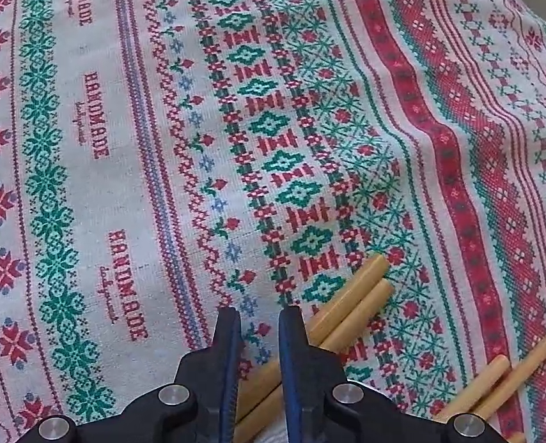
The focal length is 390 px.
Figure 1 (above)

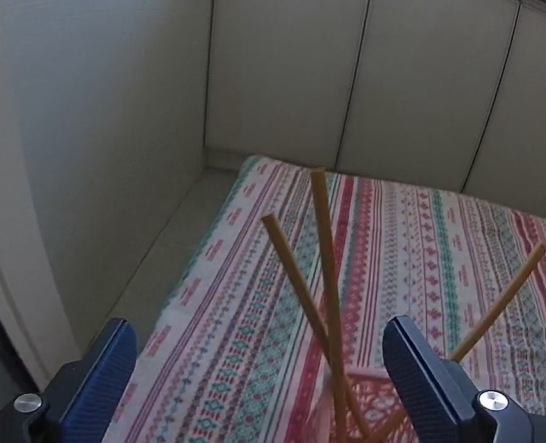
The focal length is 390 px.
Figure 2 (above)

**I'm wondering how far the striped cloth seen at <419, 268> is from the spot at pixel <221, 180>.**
roughly 81.9 cm

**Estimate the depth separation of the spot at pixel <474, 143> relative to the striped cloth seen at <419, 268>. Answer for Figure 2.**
roughly 54.3 cm

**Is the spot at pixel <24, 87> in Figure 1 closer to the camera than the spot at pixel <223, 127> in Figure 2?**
yes

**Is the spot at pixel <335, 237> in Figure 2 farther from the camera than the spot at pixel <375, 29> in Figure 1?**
yes

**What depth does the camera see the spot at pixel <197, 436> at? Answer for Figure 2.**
roughly 27.0 cm

